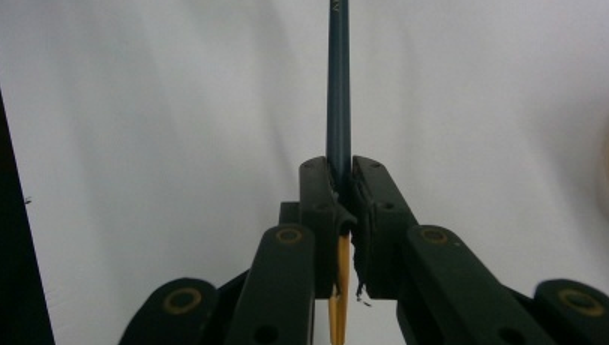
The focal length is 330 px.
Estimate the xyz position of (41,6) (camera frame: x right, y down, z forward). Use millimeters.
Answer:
(-144, -91, 179)

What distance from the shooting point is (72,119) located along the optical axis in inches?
6.79

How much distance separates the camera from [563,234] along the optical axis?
169mm

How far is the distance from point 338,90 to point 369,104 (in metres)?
0.08

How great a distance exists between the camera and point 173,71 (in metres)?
0.18

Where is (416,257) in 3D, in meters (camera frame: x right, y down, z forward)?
(0.023, 0.017, 0.067)

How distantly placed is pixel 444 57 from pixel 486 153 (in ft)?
0.19

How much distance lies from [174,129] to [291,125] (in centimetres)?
6.2

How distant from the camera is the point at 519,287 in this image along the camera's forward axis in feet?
0.54

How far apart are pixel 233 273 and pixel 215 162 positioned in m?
0.06

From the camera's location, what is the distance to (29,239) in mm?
168

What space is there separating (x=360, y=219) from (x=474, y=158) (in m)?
0.12

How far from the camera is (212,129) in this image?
17.3 cm

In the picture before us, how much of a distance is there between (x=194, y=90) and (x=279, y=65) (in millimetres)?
48

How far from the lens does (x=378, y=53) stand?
0.18m

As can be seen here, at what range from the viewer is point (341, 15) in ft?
0.33

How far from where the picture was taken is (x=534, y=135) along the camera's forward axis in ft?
0.57

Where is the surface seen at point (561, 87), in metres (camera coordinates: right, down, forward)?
(0.144, -0.047, 0.179)
